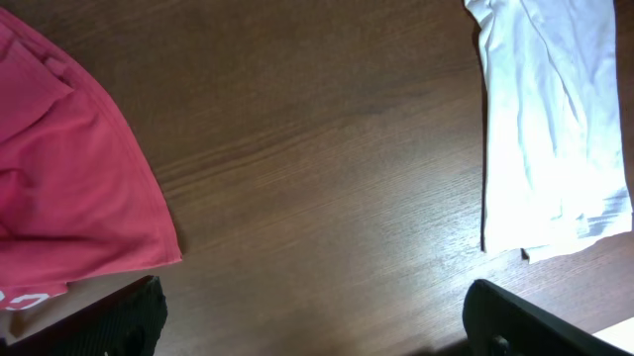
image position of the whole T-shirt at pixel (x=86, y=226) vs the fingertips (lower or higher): Higher
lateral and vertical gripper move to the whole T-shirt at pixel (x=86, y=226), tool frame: Left 24 cm, then down 12 cm
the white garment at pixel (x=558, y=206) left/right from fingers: Right 29 cm
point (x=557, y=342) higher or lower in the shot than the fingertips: Lower
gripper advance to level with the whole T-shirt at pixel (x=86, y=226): 21 cm
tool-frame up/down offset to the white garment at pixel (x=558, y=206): Down 12 cm
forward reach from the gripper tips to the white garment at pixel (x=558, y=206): 26 cm
